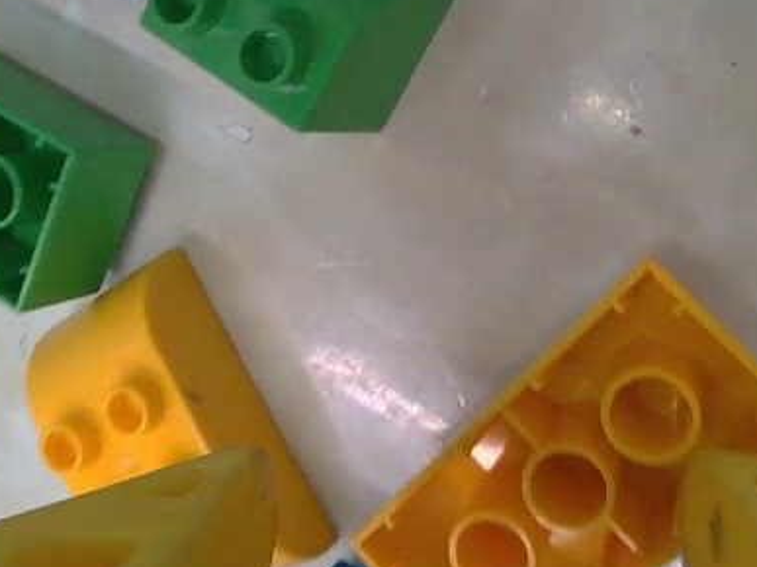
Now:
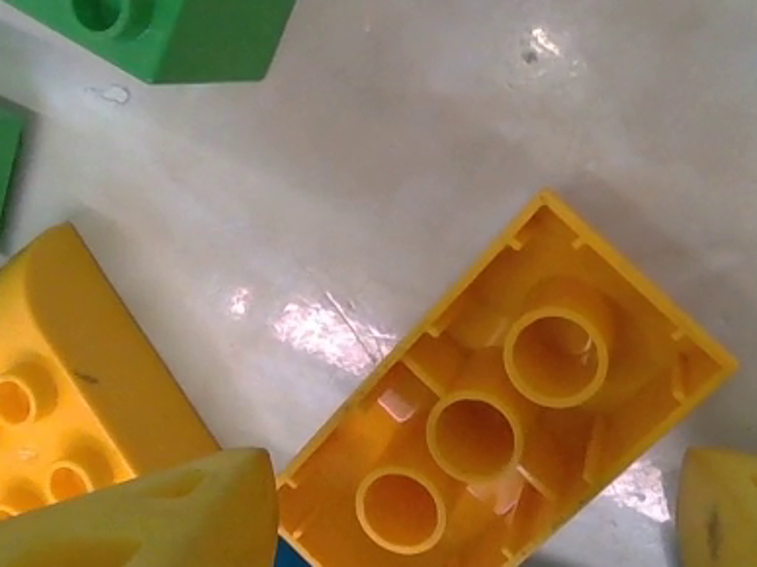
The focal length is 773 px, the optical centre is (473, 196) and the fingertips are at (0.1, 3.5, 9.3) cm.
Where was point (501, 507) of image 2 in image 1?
[584, 558]
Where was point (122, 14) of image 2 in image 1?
[284, 69]
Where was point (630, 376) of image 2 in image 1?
[720, 437]
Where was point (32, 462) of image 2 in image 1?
[132, 471]
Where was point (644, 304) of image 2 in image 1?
[739, 370]
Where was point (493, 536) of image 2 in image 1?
out of view
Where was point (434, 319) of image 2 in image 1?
[537, 373]
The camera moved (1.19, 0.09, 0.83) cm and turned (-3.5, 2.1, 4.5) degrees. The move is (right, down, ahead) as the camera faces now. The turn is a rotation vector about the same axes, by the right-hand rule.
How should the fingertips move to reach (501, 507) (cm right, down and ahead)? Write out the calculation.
Same point in image 1: (584, 558)
Lens distortion: small
Without the rotation = (584, 558) rotated by (3.5, -2.1, -4.5) degrees = (578, 492)
Shift in x = 578 - 501 = 77 px
Pixels from centre = 578 - 473 = 105 px
Depth = (focal length * move right - pixels from centre * move ahead) / shift = (773 * 1.19 - 105 * 0.83) / 77 = (919.87 - 87.15) / 77 = 832.72 / 77 = 10.8 cm
Right of the camera = (x - centre x) * depth / focal length = (501 - 473) * 10.8 / 773 = 0.4 cm
Down from the camera = (y - centre y) * depth / focal length = (507 - 196) * 10.8 / 773 = 4.3 cm
From the fingertips = (right, down, depth) - fingertips = (0.4, 4.3, 10.8) - (0.1, 3.5, 9.3) = (0.3, 0.8, 1.5) cm
Would closing now pinch that exact spot? maybe
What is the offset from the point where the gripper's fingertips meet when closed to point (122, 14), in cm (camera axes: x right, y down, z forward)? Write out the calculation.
Same point in image 1: (284, 69)
Lens distortion: small
Without the rotation = (284, 69) rotated by (3.5, -2.1, -4.5) degrees = (240, 35)
Shift in x = 240 - 122 = 118 px
Pixels from centre = 240 - 473 = -233 px
Depth = (focal length * move right - pixels from centre * move ahead) / shift = (773 * 1.19 - (-233) * 0.83) / 118 = (919.87 - (-193.39)) / 118 = 1113.26 / 118 = 9.4 cm
Right of the camera = (x - centre x) * depth / focal length = (122 - 473) * 9.4 / 773 = -4.3 cm
Down from the camera = (y - centre y) * depth / focal length = (14 - 196) * 9.4 / 773 = -2.2 cm
From the fingertips = (right, down, depth) - fingertips = (-4.3, -2.2, 9.4) - (0.1, 3.5, 9.3) = (-4.4, -5.7, 0.1) cm
Would closing now pinch that exact spot? no
